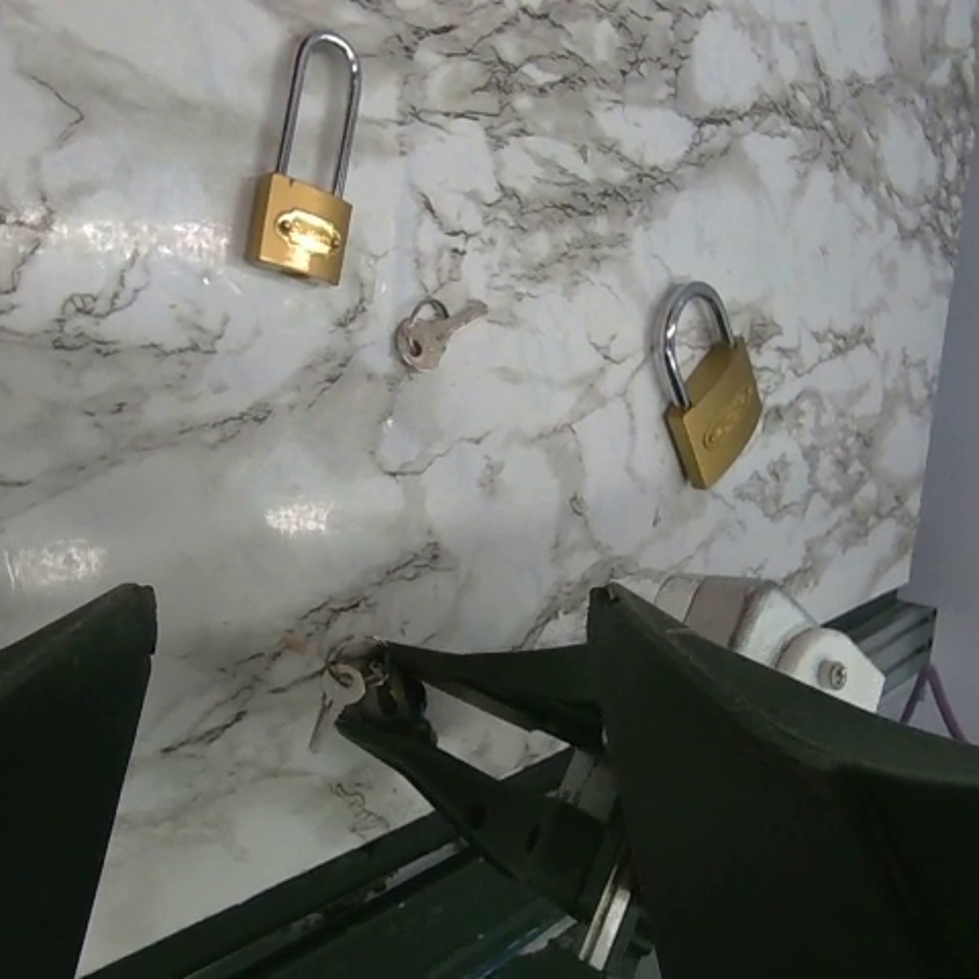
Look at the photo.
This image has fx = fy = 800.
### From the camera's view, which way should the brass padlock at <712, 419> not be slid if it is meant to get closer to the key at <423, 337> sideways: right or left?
right

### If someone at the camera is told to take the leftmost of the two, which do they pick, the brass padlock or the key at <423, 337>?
the key

